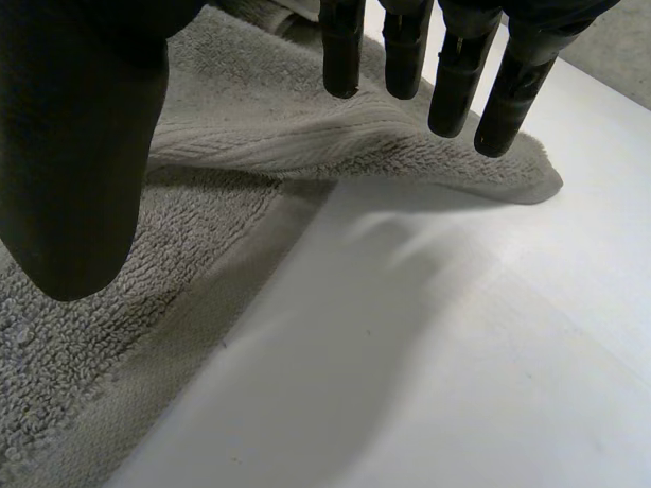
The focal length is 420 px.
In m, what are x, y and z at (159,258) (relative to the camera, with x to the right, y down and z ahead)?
(-0.059, 0.005, 0.149)

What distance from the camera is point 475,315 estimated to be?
18.9cm

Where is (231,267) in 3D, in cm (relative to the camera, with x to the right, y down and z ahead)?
(-3.6, 0.9, 16.0)

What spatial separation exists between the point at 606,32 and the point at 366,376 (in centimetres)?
67.7

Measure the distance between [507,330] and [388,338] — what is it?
63mm

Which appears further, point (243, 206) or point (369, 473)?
point (243, 206)

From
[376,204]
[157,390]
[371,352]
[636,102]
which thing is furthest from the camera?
[636,102]

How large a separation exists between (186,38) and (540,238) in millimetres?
242

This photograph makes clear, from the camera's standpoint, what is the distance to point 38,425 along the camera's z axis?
0.349 feet

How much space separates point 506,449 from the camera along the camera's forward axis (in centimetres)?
15.0

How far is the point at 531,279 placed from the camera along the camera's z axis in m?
0.222

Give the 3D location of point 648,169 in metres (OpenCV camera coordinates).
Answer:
(0.319, -0.074, 0.409)

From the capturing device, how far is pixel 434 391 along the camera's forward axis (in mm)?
155

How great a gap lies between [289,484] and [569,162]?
13.71 inches

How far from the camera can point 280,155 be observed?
18.2cm

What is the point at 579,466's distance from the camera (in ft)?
0.510

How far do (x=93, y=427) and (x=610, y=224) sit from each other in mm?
333

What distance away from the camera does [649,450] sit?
172mm

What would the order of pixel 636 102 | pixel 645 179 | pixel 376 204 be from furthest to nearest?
pixel 636 102
pixel 645 179
pixel 376 204

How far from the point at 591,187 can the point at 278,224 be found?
280 millimetres

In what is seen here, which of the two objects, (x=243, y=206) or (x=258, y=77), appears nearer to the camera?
(x=243, y=206)

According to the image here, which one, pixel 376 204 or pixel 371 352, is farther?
pixel 376 204

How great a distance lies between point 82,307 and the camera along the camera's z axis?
128 millimetres
